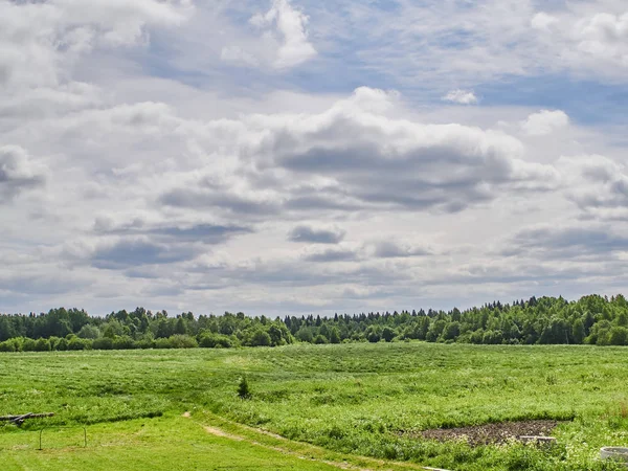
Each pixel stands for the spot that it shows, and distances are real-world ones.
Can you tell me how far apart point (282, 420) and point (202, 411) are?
10932 millimetres

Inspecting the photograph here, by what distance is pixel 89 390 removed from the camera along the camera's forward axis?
5478cm

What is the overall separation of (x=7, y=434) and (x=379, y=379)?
36.8m

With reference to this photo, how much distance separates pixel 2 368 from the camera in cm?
6431

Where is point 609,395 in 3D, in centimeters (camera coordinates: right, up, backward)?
(2022, -1092, -4369)

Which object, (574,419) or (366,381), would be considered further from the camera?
(366,381)

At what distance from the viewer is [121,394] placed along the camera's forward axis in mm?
55219

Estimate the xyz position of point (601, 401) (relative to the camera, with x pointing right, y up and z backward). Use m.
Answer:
(17.67, -10.20, -39.28)

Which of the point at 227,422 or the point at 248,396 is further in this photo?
the point at 248,396

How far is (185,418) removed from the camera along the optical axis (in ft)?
150

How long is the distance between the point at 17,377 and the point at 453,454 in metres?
46.1

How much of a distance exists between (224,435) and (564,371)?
44310 millimetres

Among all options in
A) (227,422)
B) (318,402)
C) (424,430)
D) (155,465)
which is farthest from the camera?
(318,402)

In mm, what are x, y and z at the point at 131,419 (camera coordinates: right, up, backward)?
(-12930, -13004, -45219)

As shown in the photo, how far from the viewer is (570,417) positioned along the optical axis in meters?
34.6

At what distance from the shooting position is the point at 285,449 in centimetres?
3178

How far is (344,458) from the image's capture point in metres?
28.2

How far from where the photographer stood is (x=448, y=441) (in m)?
28.2

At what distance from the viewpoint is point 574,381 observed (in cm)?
5800

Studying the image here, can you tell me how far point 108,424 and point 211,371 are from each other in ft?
101

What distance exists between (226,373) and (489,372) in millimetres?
29553

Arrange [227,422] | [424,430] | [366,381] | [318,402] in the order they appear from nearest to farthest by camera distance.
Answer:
[424,430] → [227,422] → [318,402] → [366,381]

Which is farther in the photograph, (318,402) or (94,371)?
(94,371)
